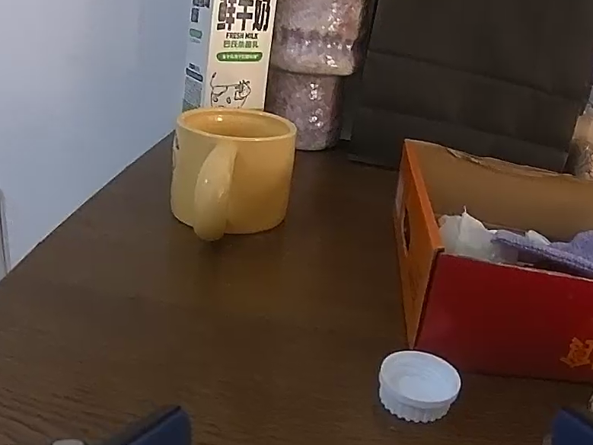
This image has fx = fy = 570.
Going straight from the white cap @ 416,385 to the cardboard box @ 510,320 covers 6.6 cm.
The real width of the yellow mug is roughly 9.1 cm.
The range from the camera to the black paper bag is 57.9 cm.
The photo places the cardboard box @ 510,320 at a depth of 30.3 cm.
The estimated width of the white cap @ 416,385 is 4.0 cm.
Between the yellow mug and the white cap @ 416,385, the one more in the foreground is the white cap.
